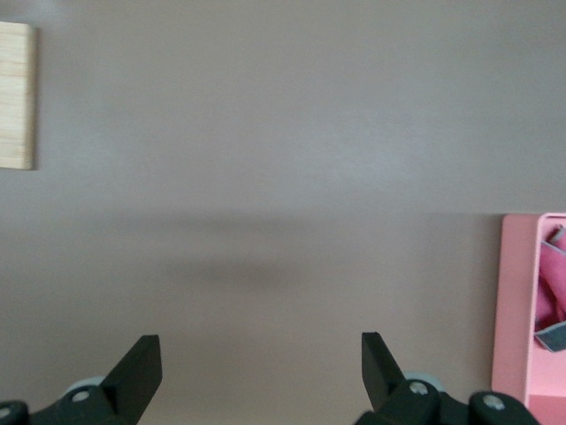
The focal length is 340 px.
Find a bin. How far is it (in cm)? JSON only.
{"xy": [516, 301], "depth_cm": 49.7}
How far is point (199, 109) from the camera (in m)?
0.57
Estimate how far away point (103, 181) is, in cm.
58.6
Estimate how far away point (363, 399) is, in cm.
58.5
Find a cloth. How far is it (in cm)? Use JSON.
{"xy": [552, 297], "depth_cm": 53.3}
